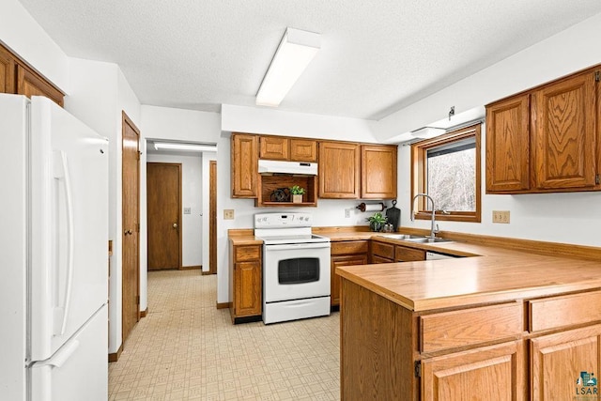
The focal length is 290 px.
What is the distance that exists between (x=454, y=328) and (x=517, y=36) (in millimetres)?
2048

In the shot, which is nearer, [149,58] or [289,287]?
[149,58]

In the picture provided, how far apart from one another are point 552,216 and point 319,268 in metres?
2.11

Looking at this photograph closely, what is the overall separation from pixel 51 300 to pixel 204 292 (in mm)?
3291

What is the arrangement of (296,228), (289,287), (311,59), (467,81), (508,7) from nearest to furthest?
(508,7) < (311,59) < (467,81) < (289,287) < (296,228)

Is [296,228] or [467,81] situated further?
[296,228]

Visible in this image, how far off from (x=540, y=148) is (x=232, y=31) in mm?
2263

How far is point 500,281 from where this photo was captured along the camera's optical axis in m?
1.38

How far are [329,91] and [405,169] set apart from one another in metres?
1.64

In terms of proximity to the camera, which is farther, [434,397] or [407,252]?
[407,252]

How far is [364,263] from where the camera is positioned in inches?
140

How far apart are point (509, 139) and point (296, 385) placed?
7.94 feet

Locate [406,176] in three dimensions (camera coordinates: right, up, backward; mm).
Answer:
(1429, 330, -3955)

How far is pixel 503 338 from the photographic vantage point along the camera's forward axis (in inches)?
49.3

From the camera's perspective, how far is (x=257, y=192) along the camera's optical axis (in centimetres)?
348

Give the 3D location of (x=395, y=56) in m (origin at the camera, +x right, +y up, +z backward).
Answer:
(0.75, 1.13, -2.29)

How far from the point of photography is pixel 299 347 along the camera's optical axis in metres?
2.63

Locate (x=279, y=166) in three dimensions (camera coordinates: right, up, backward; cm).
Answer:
(-25, 41, -351)

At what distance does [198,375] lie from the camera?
2.21 m

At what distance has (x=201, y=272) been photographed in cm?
544

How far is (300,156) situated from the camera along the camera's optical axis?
12.0 ft

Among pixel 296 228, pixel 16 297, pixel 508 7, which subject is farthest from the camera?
pixel 296 228

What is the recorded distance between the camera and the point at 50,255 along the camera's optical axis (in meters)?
1.13
